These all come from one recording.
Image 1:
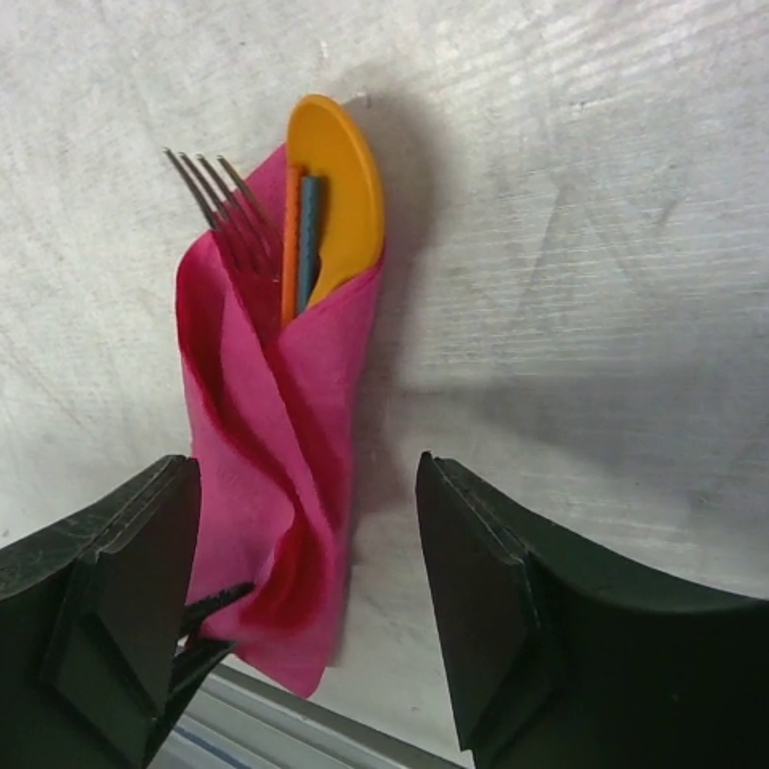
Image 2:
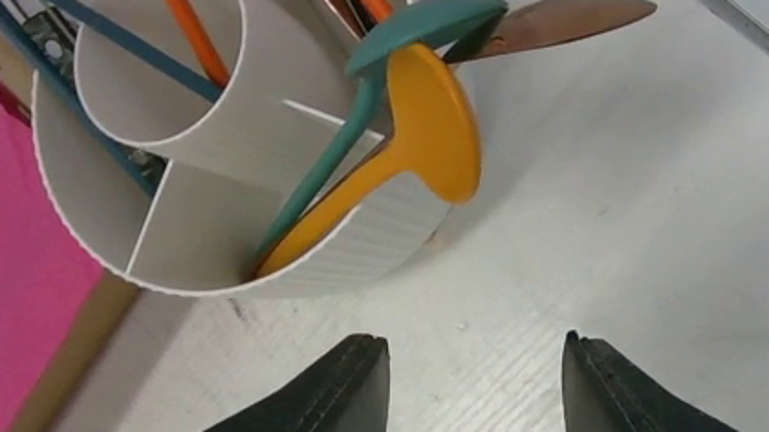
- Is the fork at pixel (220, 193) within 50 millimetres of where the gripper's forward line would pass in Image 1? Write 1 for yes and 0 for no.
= 1
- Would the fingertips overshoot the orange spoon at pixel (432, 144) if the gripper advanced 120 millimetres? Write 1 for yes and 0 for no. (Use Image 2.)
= 1
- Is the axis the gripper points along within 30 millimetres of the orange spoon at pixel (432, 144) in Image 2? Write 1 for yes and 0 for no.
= 1
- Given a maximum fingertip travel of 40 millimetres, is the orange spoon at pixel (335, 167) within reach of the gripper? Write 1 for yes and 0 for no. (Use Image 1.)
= 0
